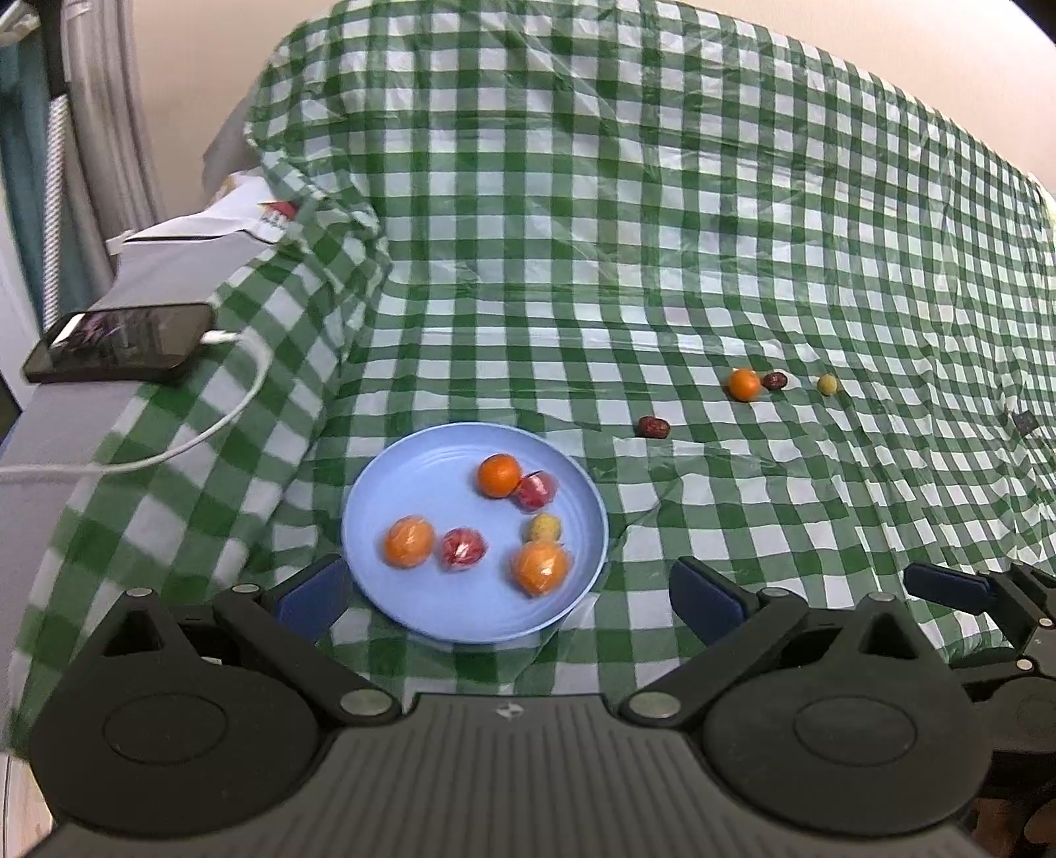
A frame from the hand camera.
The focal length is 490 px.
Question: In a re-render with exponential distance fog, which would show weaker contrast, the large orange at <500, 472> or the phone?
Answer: the large orange

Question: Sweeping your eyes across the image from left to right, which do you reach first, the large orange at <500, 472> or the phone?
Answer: the phone

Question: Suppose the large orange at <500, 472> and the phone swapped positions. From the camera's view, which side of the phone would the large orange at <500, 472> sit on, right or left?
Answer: left

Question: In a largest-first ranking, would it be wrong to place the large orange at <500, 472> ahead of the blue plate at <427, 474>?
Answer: yes

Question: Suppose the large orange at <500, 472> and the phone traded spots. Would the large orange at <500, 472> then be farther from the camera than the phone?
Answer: no

